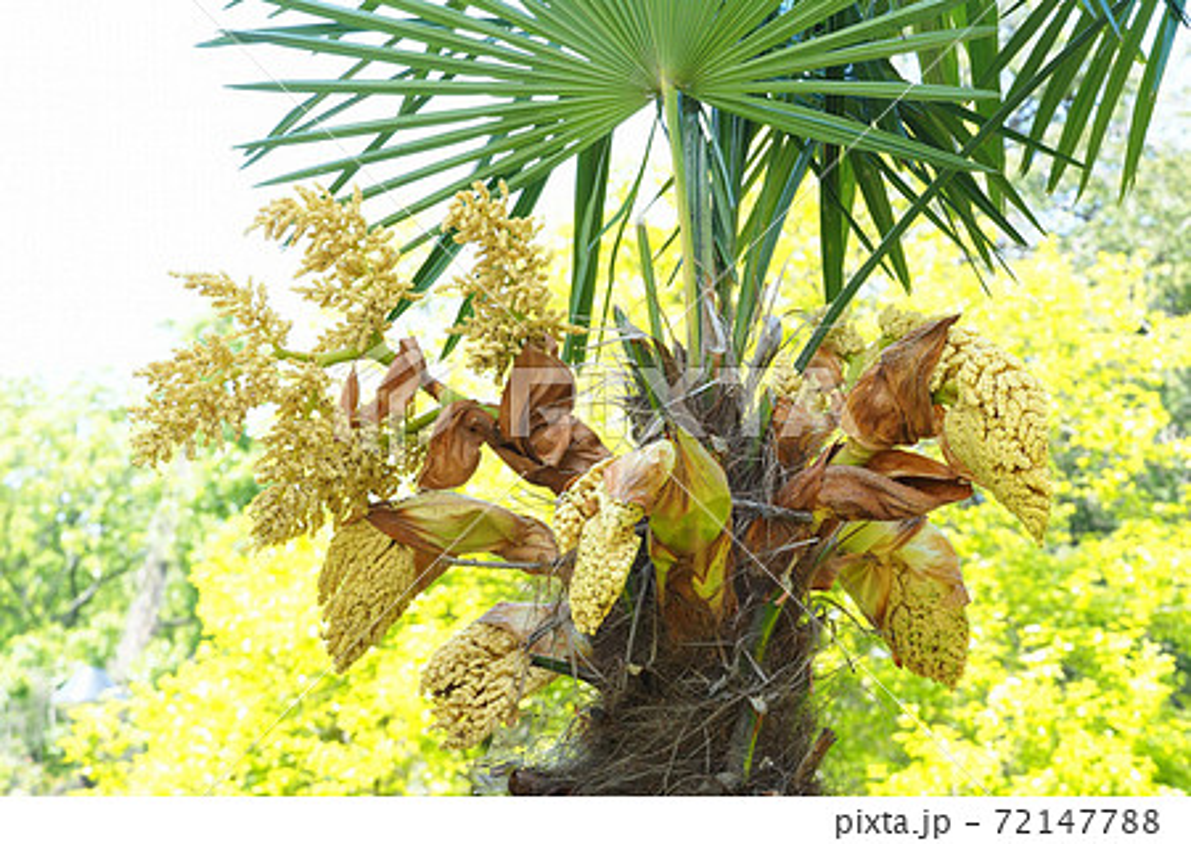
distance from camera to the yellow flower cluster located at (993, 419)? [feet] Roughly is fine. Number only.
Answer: 5
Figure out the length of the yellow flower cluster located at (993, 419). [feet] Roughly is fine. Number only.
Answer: 1
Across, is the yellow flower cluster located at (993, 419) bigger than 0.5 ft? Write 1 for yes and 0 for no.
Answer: 0
